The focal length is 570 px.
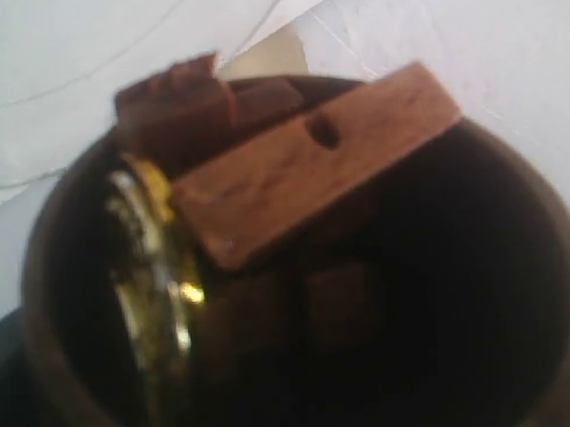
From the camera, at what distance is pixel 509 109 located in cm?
67.2

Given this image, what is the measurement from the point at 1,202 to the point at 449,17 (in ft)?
1.770

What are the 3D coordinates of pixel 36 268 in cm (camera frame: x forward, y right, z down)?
(7.7, -3.3, 0.7)

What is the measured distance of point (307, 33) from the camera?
2.129 ft

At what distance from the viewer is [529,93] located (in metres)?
0.684

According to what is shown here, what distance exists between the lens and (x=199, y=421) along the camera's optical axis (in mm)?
66

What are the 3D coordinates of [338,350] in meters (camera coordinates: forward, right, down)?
(0.085, 0.008, 0.020)

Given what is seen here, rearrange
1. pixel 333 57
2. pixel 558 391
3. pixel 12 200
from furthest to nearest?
pixel 333 57
pixel 12 200
pixel 558 391

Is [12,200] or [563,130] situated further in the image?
[563,130]

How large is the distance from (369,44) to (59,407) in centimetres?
64.1

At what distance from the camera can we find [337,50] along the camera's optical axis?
0.648m

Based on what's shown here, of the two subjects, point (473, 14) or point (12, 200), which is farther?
point (473, 14)

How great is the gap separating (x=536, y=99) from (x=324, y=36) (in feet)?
0.882

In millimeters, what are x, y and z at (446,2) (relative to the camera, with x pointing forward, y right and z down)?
(693, 200, -261)

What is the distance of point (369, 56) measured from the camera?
25.62 inches

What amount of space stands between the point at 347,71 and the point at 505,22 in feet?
0.746

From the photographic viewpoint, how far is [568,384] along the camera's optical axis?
6.8 centimetres

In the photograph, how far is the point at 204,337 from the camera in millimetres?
83

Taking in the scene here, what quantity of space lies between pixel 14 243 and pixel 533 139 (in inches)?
21.97

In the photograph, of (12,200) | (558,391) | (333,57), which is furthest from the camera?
(333,57)

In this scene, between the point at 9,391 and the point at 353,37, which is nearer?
the point at 9,391

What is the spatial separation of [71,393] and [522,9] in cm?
77.9

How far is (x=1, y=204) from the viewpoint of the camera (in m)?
0.428
